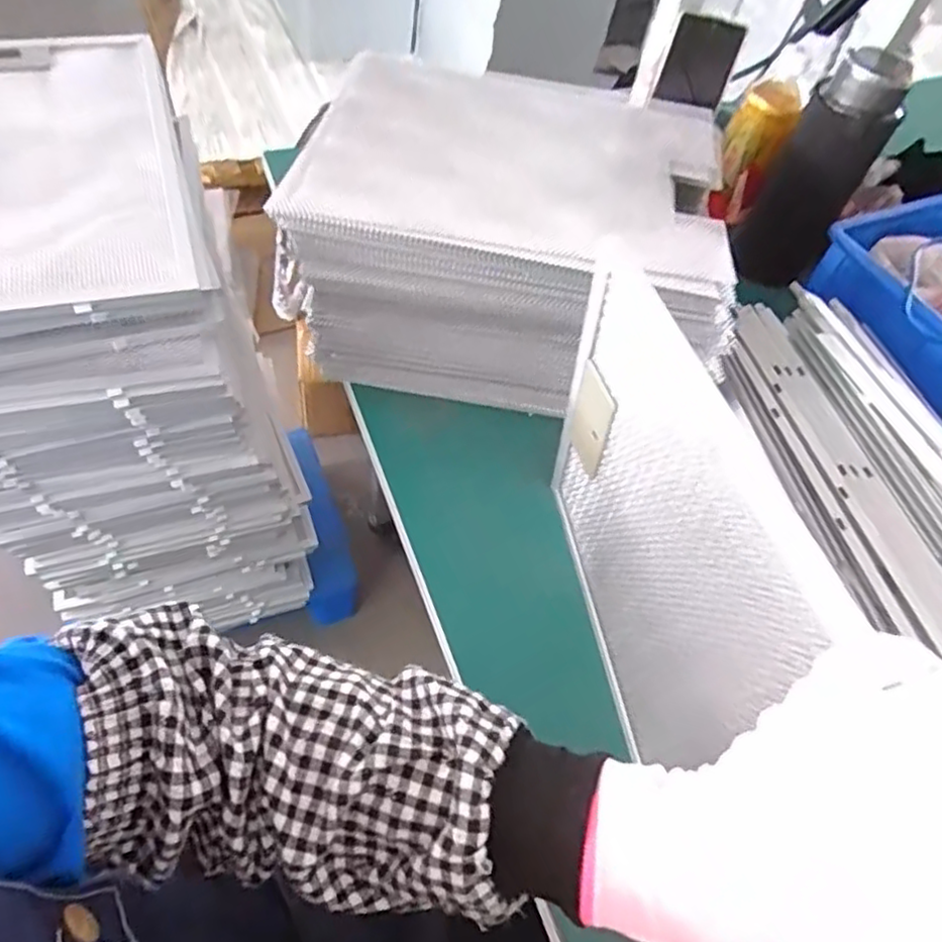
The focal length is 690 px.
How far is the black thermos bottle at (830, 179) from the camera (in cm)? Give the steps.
Edge pixels: (892, 52), (753, 283)
Real span: about 27.3 cm
Span in pixels = sqrt((892 - 753)^2 + (283 - 52)^2) = 270 px
Depth = focal length * real span / span in pixels = 690 * 27.3 / 270 = 69.8 cm
